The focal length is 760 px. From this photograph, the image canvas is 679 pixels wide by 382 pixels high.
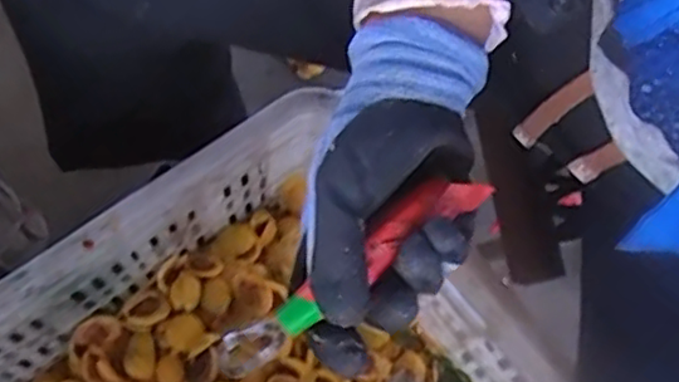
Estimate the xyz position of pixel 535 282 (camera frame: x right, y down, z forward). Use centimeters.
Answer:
(13.4, 6.3, 52.7)

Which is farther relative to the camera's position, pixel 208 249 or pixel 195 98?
pixel 208 249

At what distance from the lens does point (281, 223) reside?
0.71m

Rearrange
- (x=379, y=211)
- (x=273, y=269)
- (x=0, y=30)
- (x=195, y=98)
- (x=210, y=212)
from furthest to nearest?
1. (x=0, y=30)
2. (x=273, y=269)
3. (x=210, y=212)
4. (x=195, y=98)
5. (x=379, y=211)

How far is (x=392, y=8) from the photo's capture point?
1.183 ft

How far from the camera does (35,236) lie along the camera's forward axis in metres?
0.82

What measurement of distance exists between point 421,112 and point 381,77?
2.5cm

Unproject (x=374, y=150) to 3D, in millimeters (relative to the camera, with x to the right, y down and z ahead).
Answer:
(15, -18, 341)

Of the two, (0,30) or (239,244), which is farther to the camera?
(0,30)

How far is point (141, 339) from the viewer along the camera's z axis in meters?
0.64

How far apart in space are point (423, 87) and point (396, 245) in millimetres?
76

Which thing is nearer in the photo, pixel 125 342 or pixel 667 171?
pixel 667 171

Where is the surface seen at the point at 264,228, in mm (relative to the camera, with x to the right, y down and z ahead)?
(-68, 34, 692)

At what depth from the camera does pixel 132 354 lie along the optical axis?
639 millimetres

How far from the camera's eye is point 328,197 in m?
0.34

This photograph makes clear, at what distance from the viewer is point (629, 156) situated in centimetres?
37.8

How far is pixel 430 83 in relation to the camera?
0.36 metres

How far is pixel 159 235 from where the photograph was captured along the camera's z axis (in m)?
0.60

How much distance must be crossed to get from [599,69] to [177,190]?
30.4 cm

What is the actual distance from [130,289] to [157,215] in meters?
0.11

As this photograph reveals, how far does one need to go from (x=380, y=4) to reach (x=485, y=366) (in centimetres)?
36.4

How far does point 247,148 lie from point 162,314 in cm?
17.3

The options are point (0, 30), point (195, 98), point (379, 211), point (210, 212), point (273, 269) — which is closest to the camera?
point (379, 211)
